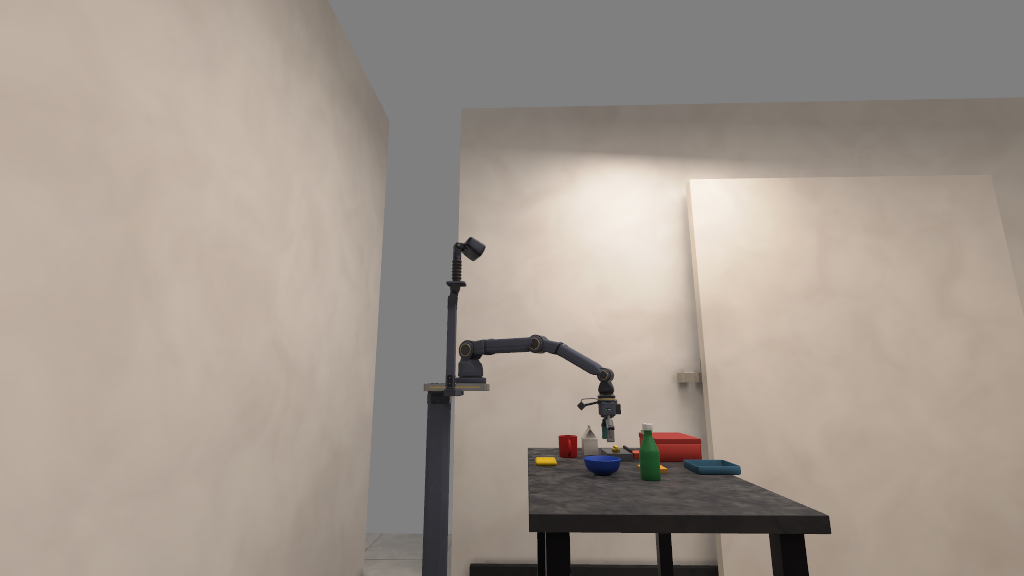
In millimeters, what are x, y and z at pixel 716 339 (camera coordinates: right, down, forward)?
(1069, 269, 2466)

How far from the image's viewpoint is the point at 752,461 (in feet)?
7.667

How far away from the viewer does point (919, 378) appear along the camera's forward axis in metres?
2.395

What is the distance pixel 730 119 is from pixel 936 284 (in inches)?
55.86

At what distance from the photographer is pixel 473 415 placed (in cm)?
258.4

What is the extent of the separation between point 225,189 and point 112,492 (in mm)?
827

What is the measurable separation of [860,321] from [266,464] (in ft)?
9.261

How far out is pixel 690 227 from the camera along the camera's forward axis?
8.690ft

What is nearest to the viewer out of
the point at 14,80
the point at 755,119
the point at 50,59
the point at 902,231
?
the point at 14,80

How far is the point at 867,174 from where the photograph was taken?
110.39 inches

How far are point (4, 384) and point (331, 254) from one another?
4.575 ft

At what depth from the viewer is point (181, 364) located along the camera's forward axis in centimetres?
121.5

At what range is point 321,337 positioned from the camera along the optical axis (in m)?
2.047

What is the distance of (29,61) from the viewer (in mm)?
848

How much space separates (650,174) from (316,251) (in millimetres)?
1940

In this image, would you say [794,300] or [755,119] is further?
[755,119]

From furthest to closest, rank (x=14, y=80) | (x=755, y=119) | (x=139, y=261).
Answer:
(x=755, y=119) > (x=139, y=261) > (x=14, y=80)

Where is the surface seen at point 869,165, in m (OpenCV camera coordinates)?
(2.133, -0.731, 2.815)

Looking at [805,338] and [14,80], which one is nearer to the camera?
[14,80]

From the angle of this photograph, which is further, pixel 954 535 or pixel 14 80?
pixel 954 535

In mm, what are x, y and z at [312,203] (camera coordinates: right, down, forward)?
(-834, -353, 1971)

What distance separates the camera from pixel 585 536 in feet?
8.005

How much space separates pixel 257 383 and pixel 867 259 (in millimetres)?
2951
